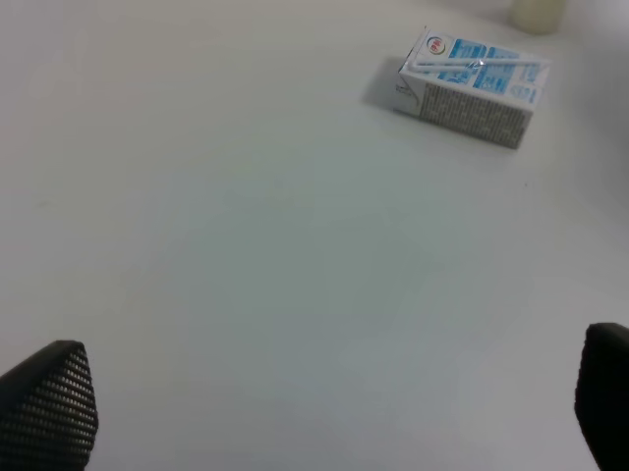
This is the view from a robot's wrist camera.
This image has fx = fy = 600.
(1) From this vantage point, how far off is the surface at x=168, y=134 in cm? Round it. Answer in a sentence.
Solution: Along the camera's viewing axis, the surface at x=168, y=134 is 47 cm out.
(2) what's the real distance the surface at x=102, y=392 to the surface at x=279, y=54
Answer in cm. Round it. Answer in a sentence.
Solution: As the crow flies, the surface at x=102, y=392 to the surface at x=279, y=54 is 32 cm.
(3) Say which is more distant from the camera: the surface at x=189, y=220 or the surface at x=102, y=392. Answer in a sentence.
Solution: Between the surface at x=189, y=220 and the surface at x=102, y=392, the more distant from the lens is the surface at x=189, y=220.
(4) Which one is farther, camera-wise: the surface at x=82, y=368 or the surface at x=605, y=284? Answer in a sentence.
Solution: Given the surface at x=82, y=368 and the surface at x=605, y=284, the farther one from the lens is the surface at x=605, y=284.
